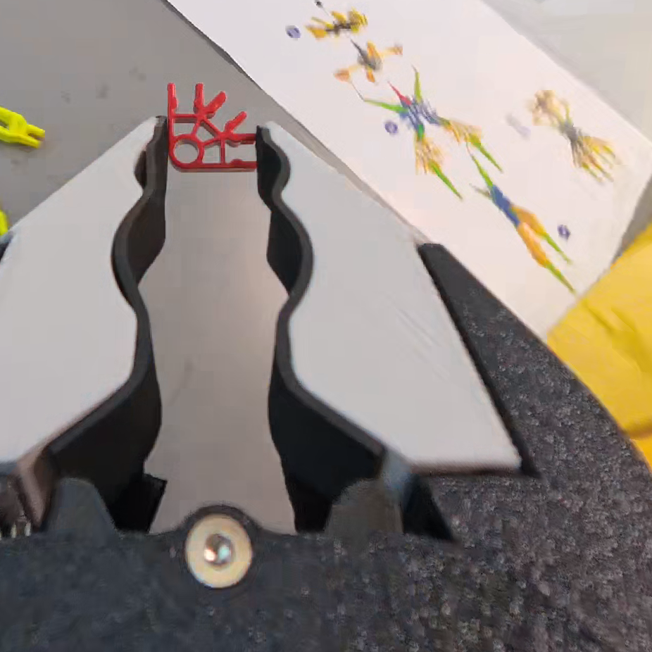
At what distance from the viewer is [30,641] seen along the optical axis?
5.0 centimetres

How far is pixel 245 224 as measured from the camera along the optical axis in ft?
0.67

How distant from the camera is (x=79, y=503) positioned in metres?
0.06

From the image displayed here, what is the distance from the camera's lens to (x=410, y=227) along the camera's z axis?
0.790ft

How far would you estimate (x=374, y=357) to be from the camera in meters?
0.08

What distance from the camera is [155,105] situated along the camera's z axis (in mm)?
198

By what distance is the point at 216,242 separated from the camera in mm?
199
